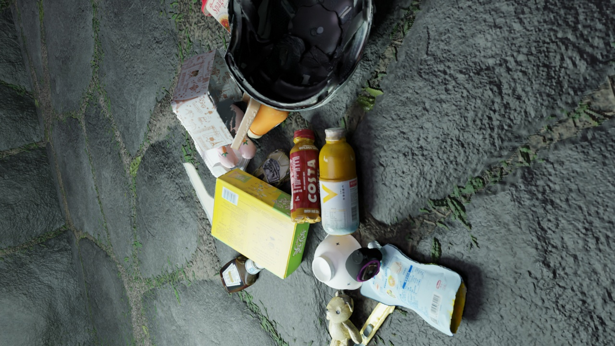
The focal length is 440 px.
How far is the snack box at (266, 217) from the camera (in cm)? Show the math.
Endpoints: (214, 196), (304, 247)
Real span: about 22.1 cm
Span in the image = sqrt((304 - 214)^2 + (247 - 196)^2) = 103 px
Distance from the camera = focal length * real span / span in the image = 440 * 22.1 / 103 = 94.4 cm
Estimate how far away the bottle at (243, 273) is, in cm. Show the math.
Endpoints: (226, 290), (262, 268)
Real span: about 10.4 cm
Span in the image = sqrt((262 - 226)^2 + (290 - 268)^2) = 42 px
Distance from the camera = focal length * real span / span in the image = 440 * 10.4 / 42 = 109.0 cm
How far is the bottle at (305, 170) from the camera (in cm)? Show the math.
Endpoints: (303, 128), (305, 222)
Real span: about 17.8 cm
Span in the image = sqrt((305 - 303)^2 + (222 - 128)^2) = 94 px
Distance from the camera = focal length * real span / span in the image = 440 * 17.8 / 94 = 83.3 cm
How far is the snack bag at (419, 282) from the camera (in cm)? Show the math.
Endpoints: (367, 247), (465, 293)
Real span: about 17.9 cm
Span in the image = sqrt((465 - 367)^2 + (293 - 247)^2) = 108 px
Distance from the camera = focal length * real span / span in the image = 440 * 17.9 / 108 = 72.9 cm
